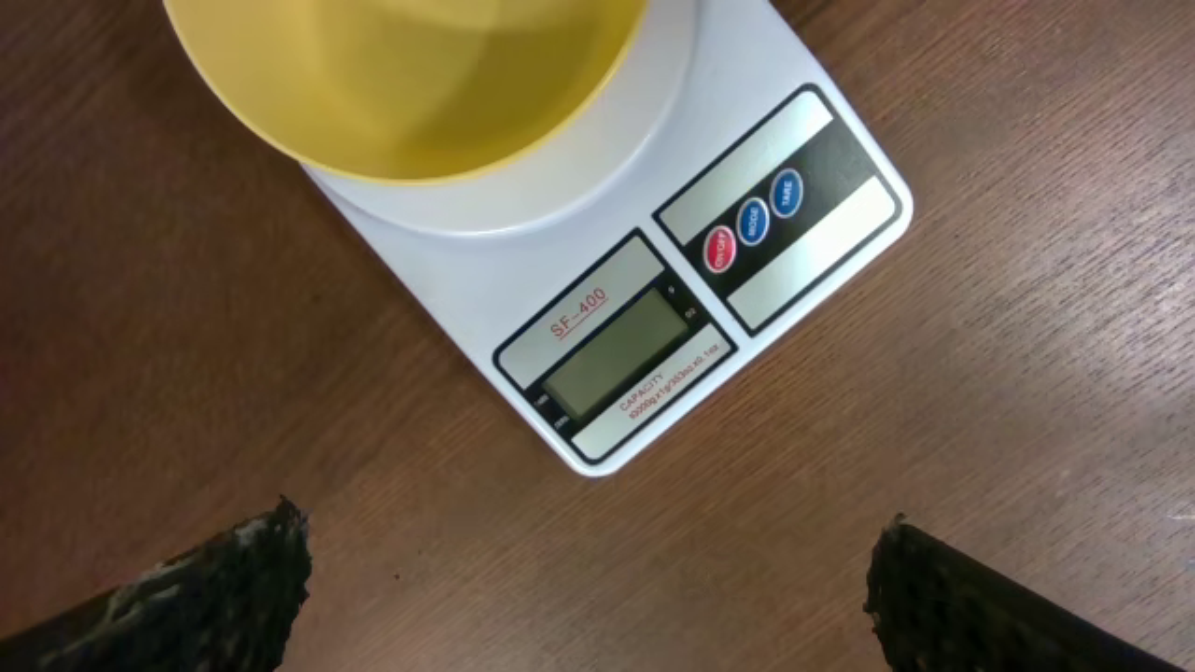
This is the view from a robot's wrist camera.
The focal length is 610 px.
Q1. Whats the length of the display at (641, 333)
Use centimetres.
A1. about 5.2 cm

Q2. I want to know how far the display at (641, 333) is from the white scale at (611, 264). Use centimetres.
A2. about 2.6 cm

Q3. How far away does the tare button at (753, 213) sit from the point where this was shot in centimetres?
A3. about 20.4 cm

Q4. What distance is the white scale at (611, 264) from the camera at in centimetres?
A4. about 20.5 cm

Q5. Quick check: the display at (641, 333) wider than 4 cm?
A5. no

